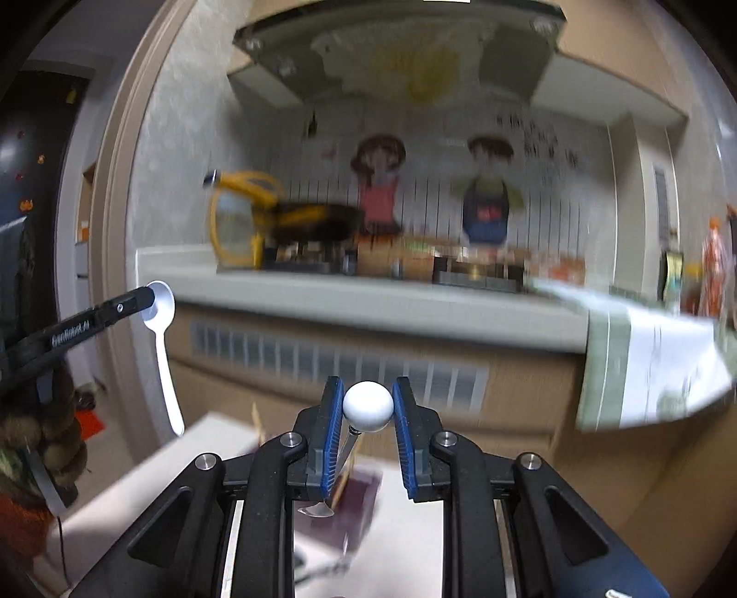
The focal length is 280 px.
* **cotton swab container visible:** no
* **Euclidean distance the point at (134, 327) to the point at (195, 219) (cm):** 37
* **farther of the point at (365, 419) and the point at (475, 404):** point at (475, 404)
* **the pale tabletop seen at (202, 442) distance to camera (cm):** 46
